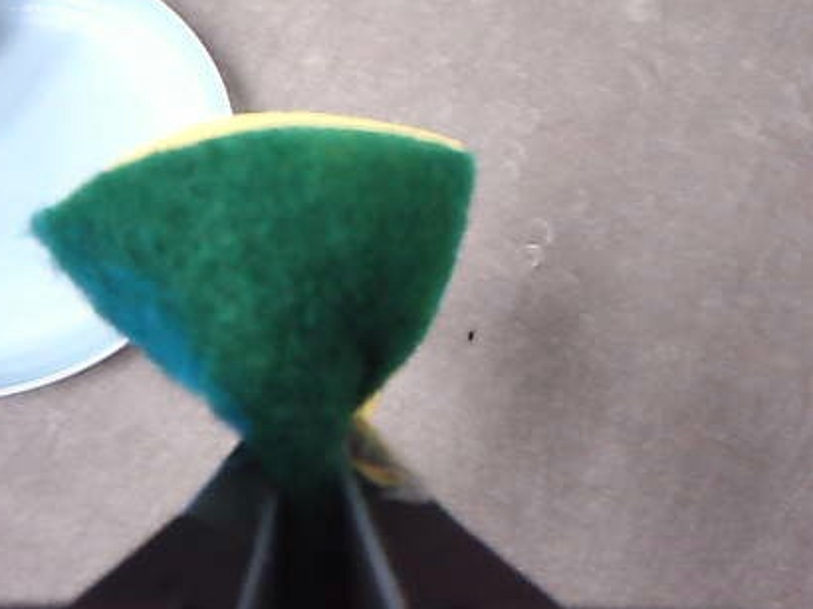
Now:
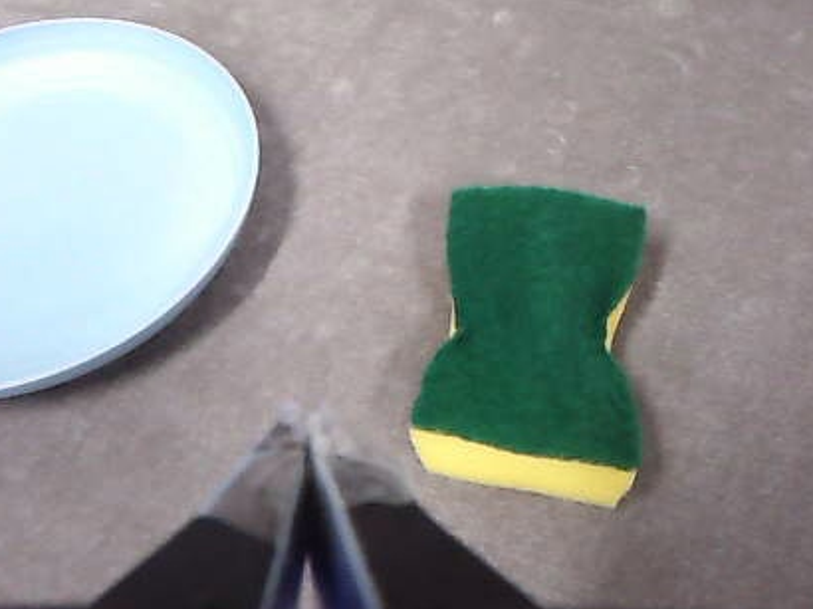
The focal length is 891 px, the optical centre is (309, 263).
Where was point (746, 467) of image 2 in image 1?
[636, 499]
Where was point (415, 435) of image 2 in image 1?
hidden
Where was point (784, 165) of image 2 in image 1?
[714, 206]
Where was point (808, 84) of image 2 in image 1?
[750, 118]
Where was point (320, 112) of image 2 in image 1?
[290, 87]
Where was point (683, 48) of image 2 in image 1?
[645, 61]
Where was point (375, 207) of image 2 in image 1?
hidden
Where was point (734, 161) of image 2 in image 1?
[672, 196]
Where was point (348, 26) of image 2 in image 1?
out of view
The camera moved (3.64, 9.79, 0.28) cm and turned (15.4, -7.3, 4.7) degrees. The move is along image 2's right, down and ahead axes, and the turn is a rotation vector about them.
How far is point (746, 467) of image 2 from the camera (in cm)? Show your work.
In image 1: (636, 499)
Lens distortion: small
Corrected for the turn = (636, 499) rotated by (-15.4, 7.3, -4.7) degrees = (855, 768)
Disparity in y = 768 - 467 = 301 px
Pixels from centre = 768 - 263 = 505 px
Depth = (focal length * move down - pixels from centre * move ahead) / disparity = (891 * 9.79 - 505 * 0.28) / 301 = (8722.89 - 141.4) / 301 = 8581.49 / 301 = 28.5 cm
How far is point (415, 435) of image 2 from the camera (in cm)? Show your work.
In image 1: hidden, so can't triangulate
Estimated depth ≈ 28.0 cm
